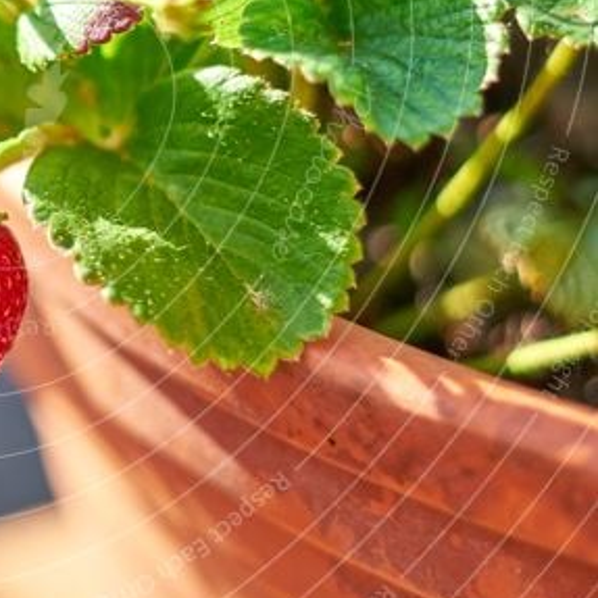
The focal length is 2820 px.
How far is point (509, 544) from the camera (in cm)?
39.4
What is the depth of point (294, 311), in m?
0.389
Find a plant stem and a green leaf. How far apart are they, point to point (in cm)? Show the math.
Plant stem: at (471, 171), depth: about 43.6 cm
Green leaf: at (209, 219), depth: about 40.0 cm
Gap in the image plane: about 4.3 cm
Depth gap = 43.6 - 40.0 = 3.6 cm
Straight-line distance = sqrt(gap in the image plane^2 + depth gap^2) = sqrt(4.3^2 + 3.6^2) = 5.6 cm
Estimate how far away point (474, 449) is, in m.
0.385
